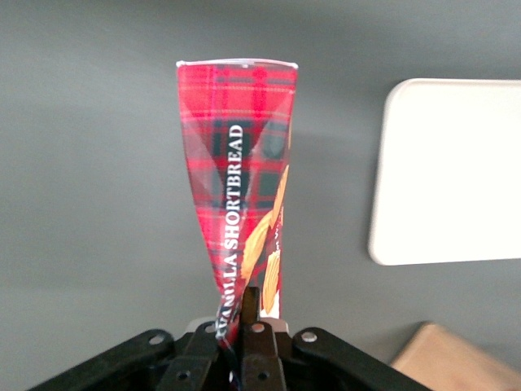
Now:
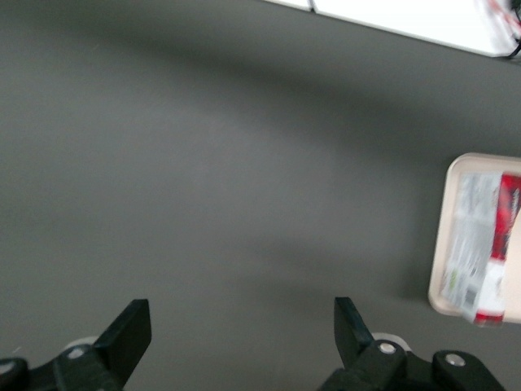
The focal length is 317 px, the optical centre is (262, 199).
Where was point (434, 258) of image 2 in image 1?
[369, 211]
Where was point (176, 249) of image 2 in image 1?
[50, 244]
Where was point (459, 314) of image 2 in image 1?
[397, 265]
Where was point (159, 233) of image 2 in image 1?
[20, 227]
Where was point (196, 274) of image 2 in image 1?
[85, 270]
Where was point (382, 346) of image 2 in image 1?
on the gripper
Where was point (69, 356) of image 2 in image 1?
on the gripper
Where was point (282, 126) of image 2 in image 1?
[160, 62]
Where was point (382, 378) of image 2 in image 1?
on the gripper
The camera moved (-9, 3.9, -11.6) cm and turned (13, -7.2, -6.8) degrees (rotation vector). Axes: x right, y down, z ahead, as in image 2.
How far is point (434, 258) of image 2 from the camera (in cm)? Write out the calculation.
In image 1: (369, 211)
Lens distortion: small
With the camera's turn undone = (369, 211) rotated by (-13, 7.2, 6.8) degrees = (414, 304)
Disparity in y = 304 − 258 = 46 px
Pixels from centre = 304 − 199 = 105 px
Depth = (focal length × move down − pixels from centre × move ahead) / disparity = (317 × 3.9 − 105 × (-11.6)) / 46 = (1236.3 − (-1218)) / 46 = 2454.3 / 46 = 53.4 cm
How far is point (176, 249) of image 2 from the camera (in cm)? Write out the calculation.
In image 1: (50, 244)
Lens distortion: small
With the camera's turn undone = (50, 244) rotated by (-13, 7.2, 6.8) degrees = (87, 291)
Disparity in x = 87 − 176 = -89 px
Pixels from centre = 87 − 262 = -175 px
Depth = (focal length × move right − pixels from centre × move ahead) / disparity = (317 × (-9) − (-175) × (-11.6)) / (-89) = (-2853 − 2030) / (-89) = -4883 / (-89) = 54.9 cm
